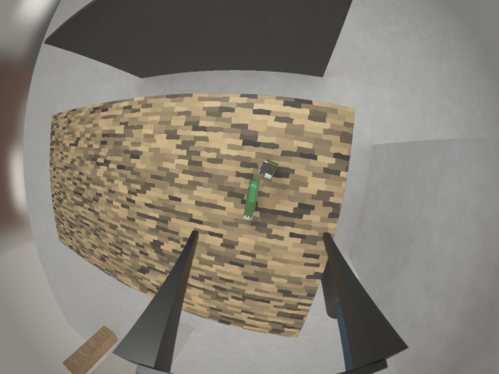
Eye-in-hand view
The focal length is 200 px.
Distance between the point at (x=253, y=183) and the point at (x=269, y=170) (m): 0.065 m
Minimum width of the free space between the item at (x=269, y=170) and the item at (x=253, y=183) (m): 0.022 m
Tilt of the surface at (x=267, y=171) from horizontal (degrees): 0°
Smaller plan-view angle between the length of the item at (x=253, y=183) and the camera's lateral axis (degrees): 80°
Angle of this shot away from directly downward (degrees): 15°
